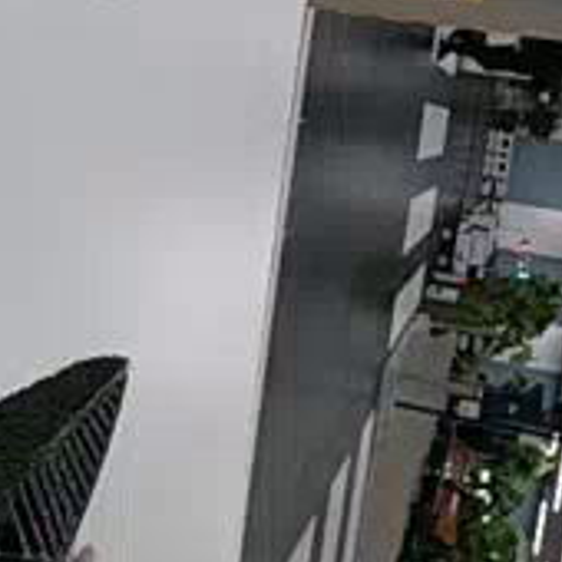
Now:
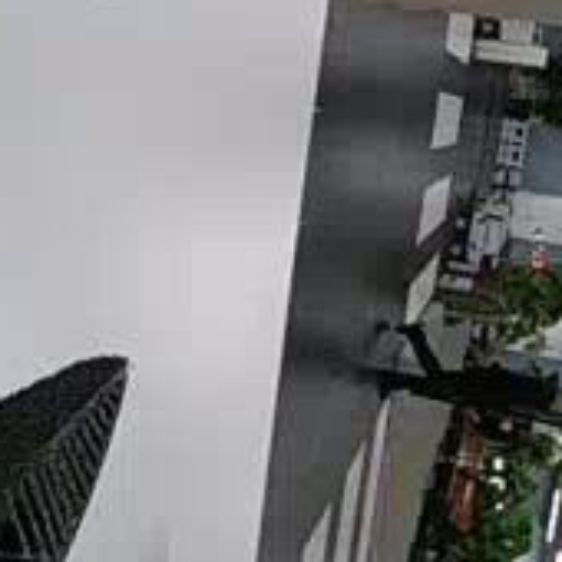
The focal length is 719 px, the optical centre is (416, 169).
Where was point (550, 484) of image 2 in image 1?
[536, 495]
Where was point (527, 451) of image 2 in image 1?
[513, 463]
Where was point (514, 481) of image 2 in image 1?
[500, 493]
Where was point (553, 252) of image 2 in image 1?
[539, 263]
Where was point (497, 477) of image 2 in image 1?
[483, 490]
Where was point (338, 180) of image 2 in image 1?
[324, 191]
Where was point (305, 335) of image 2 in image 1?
[289, 347]
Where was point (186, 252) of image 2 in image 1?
[163, 260]
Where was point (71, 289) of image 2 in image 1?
[47, 294]
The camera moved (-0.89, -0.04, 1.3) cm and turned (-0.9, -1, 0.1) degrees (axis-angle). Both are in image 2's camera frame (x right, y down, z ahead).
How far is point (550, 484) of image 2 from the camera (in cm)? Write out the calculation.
Same point in image 1: (536, 495)
Lens distortion: small
Without the rotation = (536, 495) rotated by (0.9, 1, -0.1) degrees = (549, 482)
Parallax in y = 482 - 484 = -2 px, too small to triangulate
Depth by eye ≈ 1255.3 cm
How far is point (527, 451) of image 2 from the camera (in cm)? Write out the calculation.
Same point in image 1: (513, 463)
Lens distortion: small
Without the rotation = (513, 463) rotated by (0.9, 1, -0.1) degrees = (526, 450)
Parallax in x = 526 - 527 = -1 px, too small to triangulate
Depth by eye ≈ 1201.1 cm
